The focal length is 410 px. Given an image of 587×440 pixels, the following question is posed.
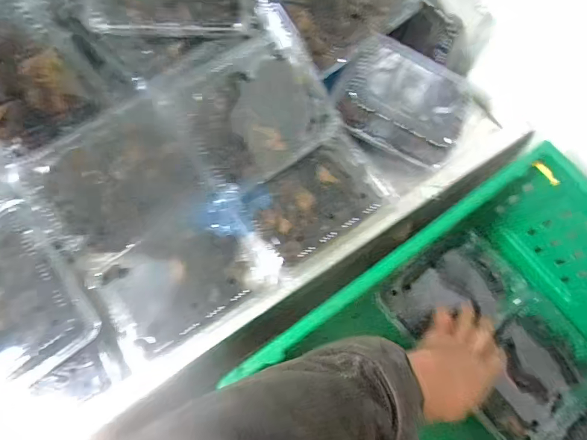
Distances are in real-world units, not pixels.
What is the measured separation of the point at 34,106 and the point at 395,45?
400mm

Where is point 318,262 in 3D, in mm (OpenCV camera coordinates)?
(28, 49, 458)

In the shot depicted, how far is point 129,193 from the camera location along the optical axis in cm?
45.1

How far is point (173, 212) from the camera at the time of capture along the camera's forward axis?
18.33 inches

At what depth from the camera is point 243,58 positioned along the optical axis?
463mm

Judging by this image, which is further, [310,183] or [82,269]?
[310,183]

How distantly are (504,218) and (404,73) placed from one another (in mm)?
225

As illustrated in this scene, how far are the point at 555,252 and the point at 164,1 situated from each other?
1.762 ft

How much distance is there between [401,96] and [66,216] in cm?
39.4

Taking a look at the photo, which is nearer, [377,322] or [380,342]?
[380,342]

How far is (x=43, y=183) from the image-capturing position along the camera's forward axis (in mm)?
421

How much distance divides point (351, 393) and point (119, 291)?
274 mm

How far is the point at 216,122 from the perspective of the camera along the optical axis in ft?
1.452

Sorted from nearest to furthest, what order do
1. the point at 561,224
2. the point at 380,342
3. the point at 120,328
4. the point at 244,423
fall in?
the point at 244,423 < the point at 380,342 < the point at 120,328 < the point at 561,224

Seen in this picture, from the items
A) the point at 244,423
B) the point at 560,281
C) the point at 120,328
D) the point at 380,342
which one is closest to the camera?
the point at 244,423

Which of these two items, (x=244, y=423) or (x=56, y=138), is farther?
(x=56, y=138)

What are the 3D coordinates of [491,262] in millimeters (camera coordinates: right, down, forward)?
(270, 58, 547)

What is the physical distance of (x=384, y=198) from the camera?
0.485 metres

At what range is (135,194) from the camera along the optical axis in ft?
1.487

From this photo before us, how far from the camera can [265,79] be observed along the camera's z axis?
46.7 cm

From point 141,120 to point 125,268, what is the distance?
162mm

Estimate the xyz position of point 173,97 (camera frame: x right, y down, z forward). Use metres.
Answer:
(-0.133, -0.136, 0.460)

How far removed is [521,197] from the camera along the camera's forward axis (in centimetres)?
48.1
